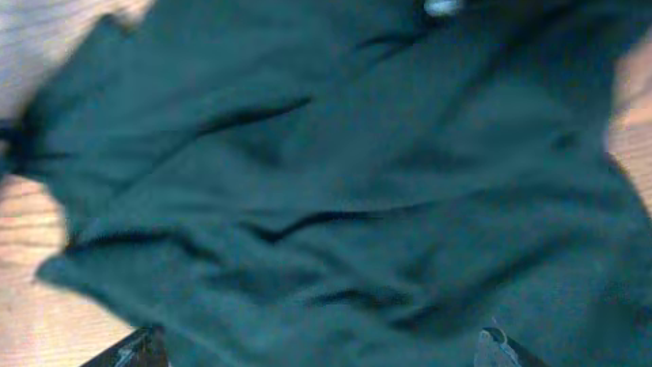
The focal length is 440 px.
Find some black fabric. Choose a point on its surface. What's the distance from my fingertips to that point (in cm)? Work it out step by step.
Where the fingertips would meet: pixel (321, 361), depth ≈ 9.5 cm
Black fabric: pixel (318, 158), depth ≈ 30.0 cm
Ahead = object depth - fingertip depth = 30.0 - 9.5 = 20.5 cm
Right of the fingertips ≈ -0.2 cm
Down from the fingertips ≈ -6.3 cm
Distance = sqrt(ahead^2 + right^2 + down^2) = sqrt(20.5^2 + (-0.2)^2 + (-6.3)^2) = 21.4 cm
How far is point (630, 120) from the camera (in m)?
0.250
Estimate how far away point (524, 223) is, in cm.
26.8
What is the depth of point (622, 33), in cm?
24.8
